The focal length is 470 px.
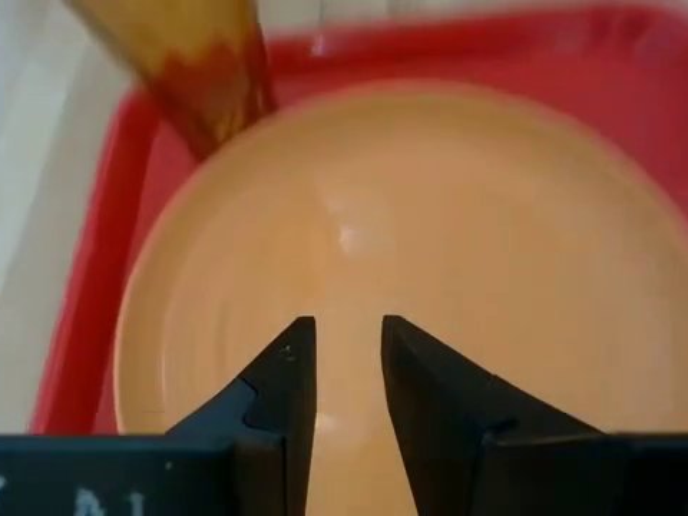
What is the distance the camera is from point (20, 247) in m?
0.279

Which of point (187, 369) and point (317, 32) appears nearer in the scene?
point (187, 369)

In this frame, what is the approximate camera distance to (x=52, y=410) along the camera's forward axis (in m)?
0.208

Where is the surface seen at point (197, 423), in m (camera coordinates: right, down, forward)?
(-0.019, 0.022, 0.059)

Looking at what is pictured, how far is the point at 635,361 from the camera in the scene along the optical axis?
0.196 m

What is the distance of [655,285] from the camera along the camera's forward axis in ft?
0.658

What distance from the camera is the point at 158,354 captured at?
0.210m

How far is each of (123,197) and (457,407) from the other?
0.259 meters

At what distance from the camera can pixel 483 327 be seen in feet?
0.748

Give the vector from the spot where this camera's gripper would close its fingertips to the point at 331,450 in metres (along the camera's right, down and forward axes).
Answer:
(-0.007, 0.068, 0.102)

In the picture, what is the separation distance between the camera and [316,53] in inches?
11.76

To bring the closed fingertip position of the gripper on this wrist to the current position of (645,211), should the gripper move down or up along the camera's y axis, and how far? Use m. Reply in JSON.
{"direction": "up", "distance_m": 0.040}

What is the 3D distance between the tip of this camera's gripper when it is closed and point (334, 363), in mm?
122

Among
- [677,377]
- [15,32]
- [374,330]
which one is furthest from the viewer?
[15,32]

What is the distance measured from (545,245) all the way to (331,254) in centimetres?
10.7

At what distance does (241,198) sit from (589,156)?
17.3cm

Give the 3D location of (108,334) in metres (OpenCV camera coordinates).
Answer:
(-0.128, 0.042, 0.241)

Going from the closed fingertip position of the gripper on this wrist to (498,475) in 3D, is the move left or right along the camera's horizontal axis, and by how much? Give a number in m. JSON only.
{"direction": "right", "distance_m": 0.017}

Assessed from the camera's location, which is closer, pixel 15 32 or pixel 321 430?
pixel 321 430

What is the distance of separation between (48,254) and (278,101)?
17.6 centimetres

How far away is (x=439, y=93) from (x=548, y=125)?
0.055 metres

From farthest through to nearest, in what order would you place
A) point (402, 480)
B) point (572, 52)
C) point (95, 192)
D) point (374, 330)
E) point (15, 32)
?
point (15, 32) > point (572, 52) > point (95, 192) > point (374, 330) > point (402, 480)

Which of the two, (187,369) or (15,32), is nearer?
(187,369)

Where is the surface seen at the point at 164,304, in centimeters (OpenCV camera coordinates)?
(-8.9, 2.3, 22.2)

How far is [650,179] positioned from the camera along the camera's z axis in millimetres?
249

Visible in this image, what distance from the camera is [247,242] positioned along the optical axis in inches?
10.00

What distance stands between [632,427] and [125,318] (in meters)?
0.217
